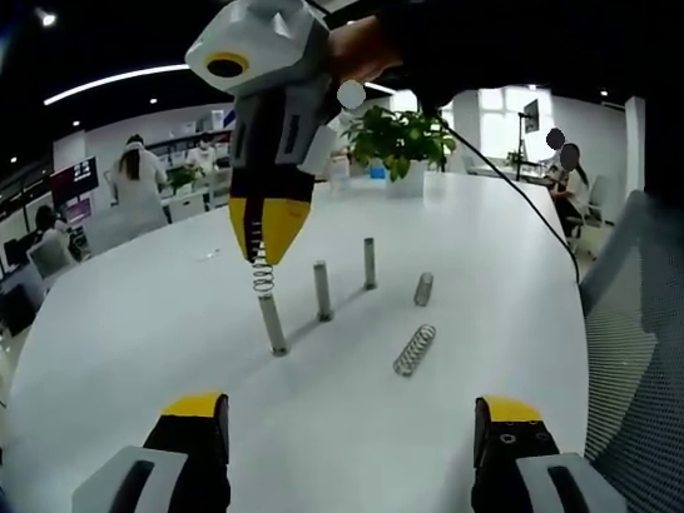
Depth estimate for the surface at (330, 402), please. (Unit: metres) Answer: 0.161 metres
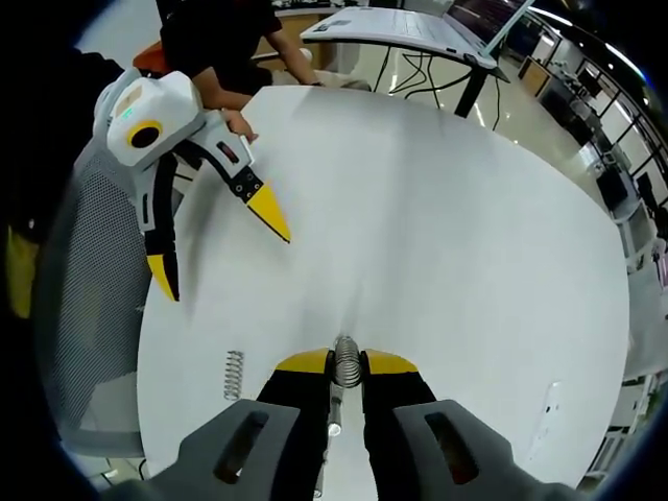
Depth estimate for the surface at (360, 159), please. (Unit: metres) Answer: 0.264 metres
